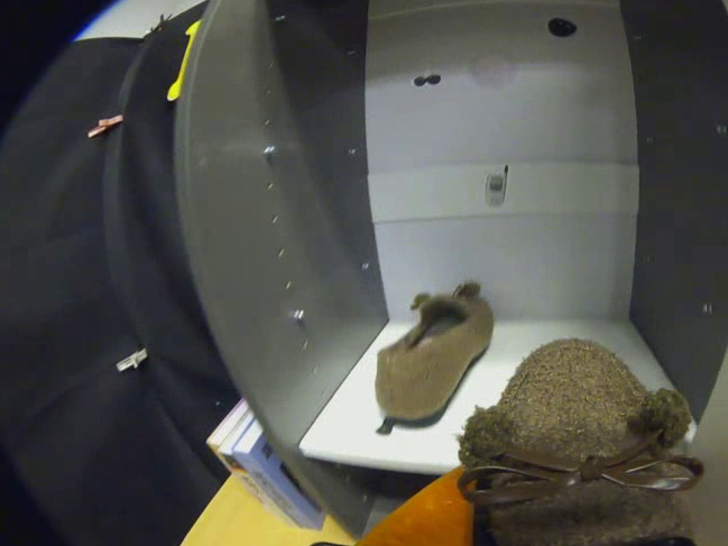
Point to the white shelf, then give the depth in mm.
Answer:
(360,436), 296 mm

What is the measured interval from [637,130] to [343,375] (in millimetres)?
486

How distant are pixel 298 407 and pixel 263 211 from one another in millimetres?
203

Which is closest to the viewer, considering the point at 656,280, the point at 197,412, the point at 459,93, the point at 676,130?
the point at 676,130

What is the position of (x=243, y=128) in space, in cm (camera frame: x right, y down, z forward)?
(-11.2, -13.5, 27.7)

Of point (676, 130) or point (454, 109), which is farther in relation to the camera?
point (454, 109)

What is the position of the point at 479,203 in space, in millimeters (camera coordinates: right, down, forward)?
(140, -103, 441)

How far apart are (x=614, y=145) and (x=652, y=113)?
81 millimetres

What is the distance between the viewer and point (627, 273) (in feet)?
1.26

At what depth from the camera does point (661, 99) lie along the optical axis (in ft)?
0.78

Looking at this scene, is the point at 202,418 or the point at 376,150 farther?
the point at 202,418

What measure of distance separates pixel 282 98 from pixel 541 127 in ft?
0.98

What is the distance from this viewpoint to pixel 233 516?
1.853ft

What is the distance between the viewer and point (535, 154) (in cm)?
39.3

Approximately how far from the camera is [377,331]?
51.2 centimetres

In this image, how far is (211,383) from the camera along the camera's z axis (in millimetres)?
915

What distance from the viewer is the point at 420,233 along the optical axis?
1.600ft

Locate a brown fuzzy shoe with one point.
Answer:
(576, 414)

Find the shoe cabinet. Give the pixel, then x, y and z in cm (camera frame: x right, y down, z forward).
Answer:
(500, 145), at (15.4, -18.5, 40.7)

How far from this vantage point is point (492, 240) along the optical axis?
0.45 m
